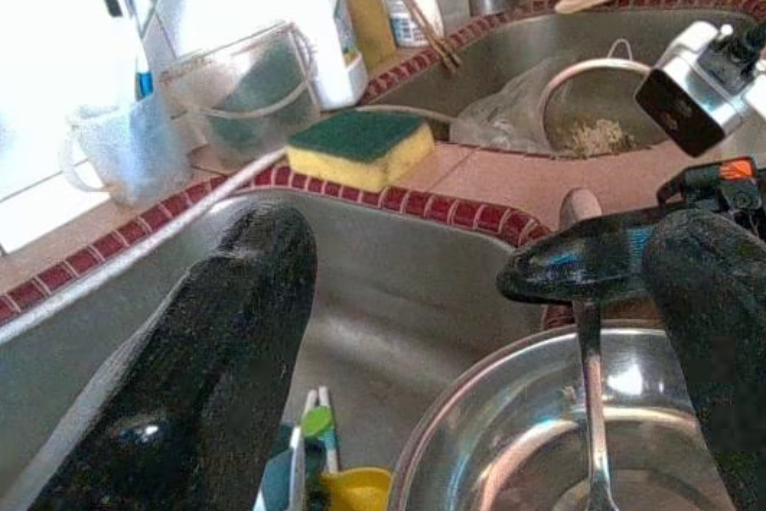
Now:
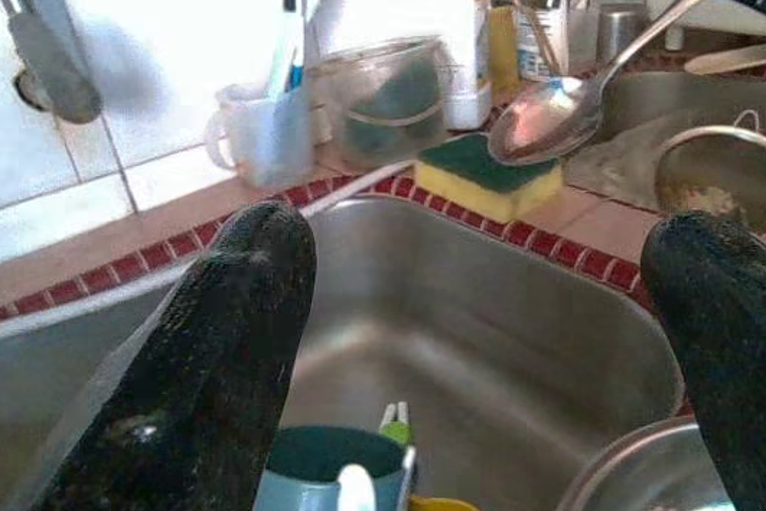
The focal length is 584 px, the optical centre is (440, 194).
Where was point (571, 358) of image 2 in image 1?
[466, 309]
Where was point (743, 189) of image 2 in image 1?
[628, 116]
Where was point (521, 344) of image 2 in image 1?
[421, 305]
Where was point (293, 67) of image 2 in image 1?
[139, 74]
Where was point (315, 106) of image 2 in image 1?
[180, 111]
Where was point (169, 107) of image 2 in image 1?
[12, 140]
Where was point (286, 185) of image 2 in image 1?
[163, 196]
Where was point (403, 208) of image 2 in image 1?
[283, 196]
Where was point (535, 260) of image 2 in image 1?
[412, 221]
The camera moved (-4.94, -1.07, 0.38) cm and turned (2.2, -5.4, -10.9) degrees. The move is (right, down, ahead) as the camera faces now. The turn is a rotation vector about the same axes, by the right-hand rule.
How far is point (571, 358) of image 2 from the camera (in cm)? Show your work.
Match in image 1: (466, 309)
Lens distortion: small
Without the rotation = (466, 309) rotated by (-2.2, 5.4, 10.9) degrees = (497, 341)
Parallax in x = 497 - 571 = -74 px
Pixels from centre = 497 - 440 = 57 px
Depth = (focal length * move right - pixels from centre * move ahead) / parallax = (584 * (-4.94) - 57 * 0.38) / (-74) = (-2884.96 - 21.66) / (-74) = -2906.62 / (-74) = 39.3 cm
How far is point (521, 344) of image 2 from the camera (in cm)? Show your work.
Match in image 1: (421, 305)
Lens distortion: small
Without the rotation = (421, 305) rotated by (-2.2, 5.4, 10.9) degrees = (453, 328)
Parallax in x = 453 - 521 = -68 px
Pixels from centre = 453 - 440 = 13 px
Depth = (focal length * move right - pixels from centre * move ahead) / parallax = (584 * (-4.94) - 13 * 0.38) / (-68) = (-2884.96 - 4.94) / (-68) = -2889.9 / (-68) = 42.5 cm
